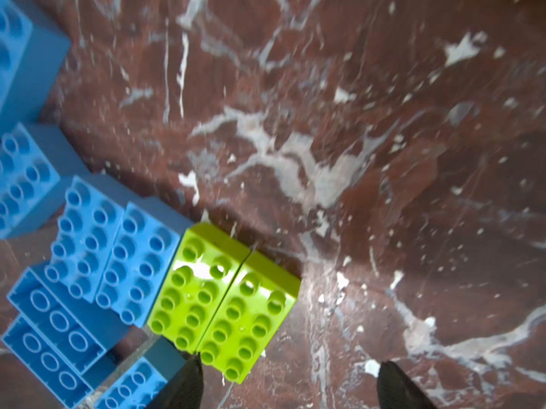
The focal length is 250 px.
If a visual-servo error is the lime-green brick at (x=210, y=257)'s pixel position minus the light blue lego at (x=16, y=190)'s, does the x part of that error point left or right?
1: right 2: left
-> 1: right
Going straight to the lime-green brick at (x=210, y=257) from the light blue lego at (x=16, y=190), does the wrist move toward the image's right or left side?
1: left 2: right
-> 2: right
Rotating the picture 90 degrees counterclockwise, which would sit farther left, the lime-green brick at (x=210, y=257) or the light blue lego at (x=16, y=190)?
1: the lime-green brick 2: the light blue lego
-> 2: the light blue lego
